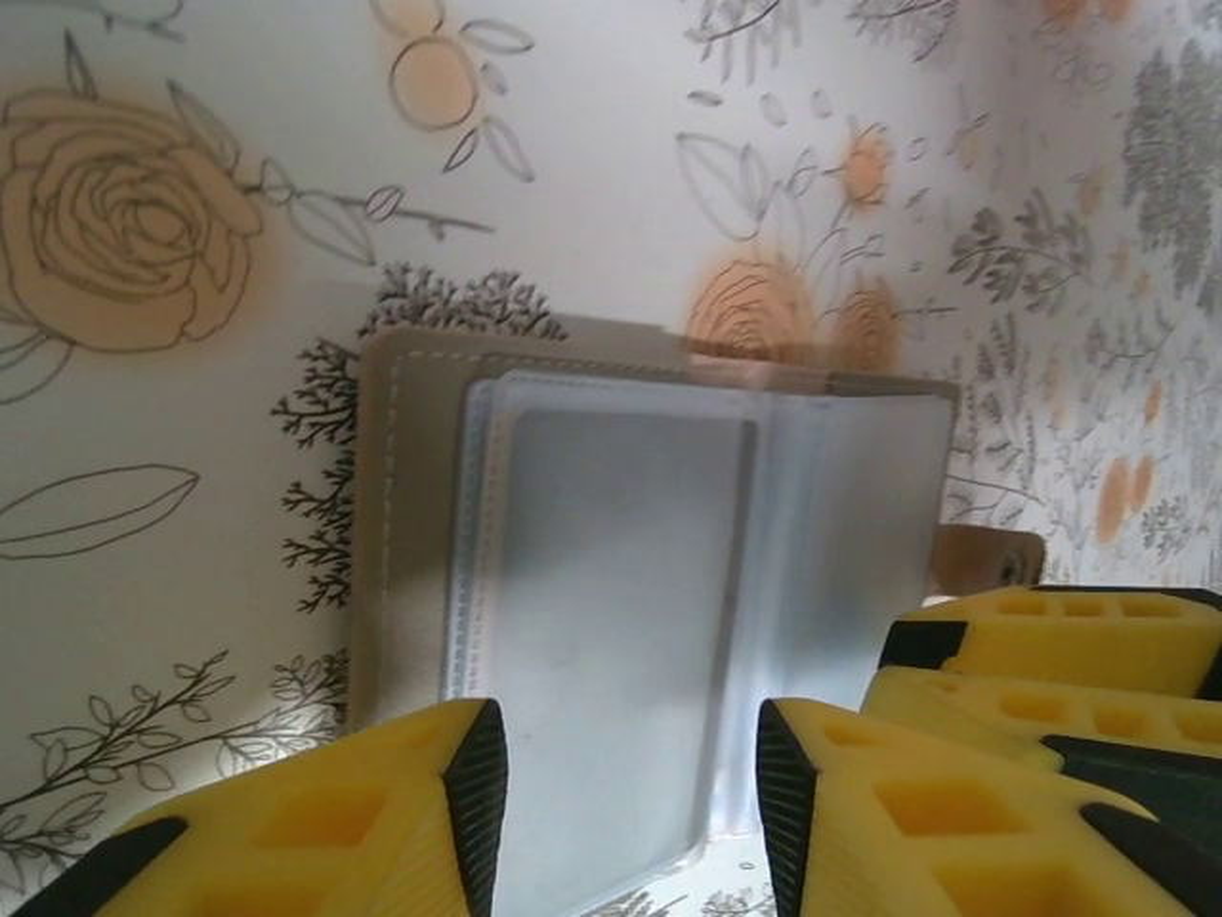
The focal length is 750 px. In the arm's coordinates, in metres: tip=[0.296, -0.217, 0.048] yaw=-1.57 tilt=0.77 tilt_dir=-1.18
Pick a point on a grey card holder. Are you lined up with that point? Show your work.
Grey card holder: at (631, 539)
Where the gripper would land if it went straight down: (514, 664)
Offset right in the picture ≈ 0.022 m
Offset up in the picture ≈ 0.015 m
Picture right, in the arm's axes = (cos(yaw), sin(yaw)) = (cos(-1.57), sin(-1.57)) = (0.001, -1.000)
Picture up, in the arm's axes = (-sin(yaw), cos(yaw)) = (1.000, 0.001)
Move = offset right · picture right + offset up · picture up = 0.022 · (0.001, -1.000) + 0.015 · (1.000, 0.001) = (0.015, -0.022) m
Goal = tip + move = (0.296, -0.217) + (0.015, -0.022) = (0.311, -0.239) m
Length of the move = √(0.015² + (-0.022)²) = 0.027 m
Lined up (within 0.02 m)? 0.027 ≥ 0.02, so no
